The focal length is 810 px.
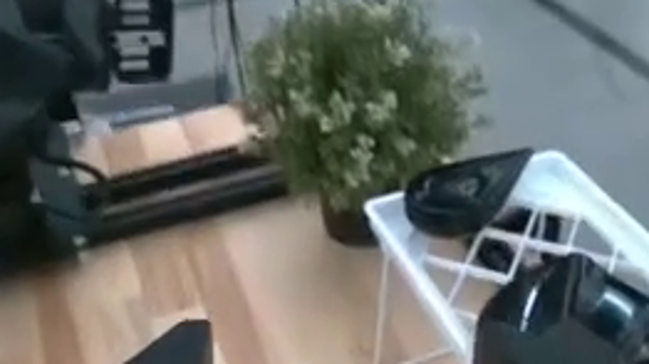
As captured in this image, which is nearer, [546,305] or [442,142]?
[546,305]

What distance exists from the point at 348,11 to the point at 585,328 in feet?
0.94

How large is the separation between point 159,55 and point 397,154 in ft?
0.58

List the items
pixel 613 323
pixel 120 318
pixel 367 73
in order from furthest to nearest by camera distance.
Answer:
pixel 120 318 → pixel 367 73 → pixel 613 323

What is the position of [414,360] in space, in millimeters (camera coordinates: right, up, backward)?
(65, -132, -591)

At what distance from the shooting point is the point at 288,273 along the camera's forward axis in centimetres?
66.7

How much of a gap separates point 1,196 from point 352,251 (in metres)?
0.30

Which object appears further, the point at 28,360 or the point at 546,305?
the point at 28,360

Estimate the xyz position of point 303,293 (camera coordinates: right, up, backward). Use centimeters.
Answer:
(-1.8, -9.1, -64.8)

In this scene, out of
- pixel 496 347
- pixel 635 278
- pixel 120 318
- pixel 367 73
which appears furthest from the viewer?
pixel 120 318

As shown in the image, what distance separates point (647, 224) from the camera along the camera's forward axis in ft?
6.45

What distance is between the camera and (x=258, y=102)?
599mm

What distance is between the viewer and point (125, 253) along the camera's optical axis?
69.0 cm

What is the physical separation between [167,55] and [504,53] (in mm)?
2222

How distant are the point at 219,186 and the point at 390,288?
194 millimetres

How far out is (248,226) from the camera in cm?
71.7

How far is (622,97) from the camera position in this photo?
240.2cm

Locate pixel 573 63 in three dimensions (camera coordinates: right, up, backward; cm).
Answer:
(76.7, 36.7, -256.3)

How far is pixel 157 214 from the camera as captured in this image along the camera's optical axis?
0.71 m

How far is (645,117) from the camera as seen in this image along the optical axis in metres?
2.32

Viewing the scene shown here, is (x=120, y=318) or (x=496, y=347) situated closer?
(x=496, y=347)

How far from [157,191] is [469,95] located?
30.6 cm

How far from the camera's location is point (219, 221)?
0.72 metres
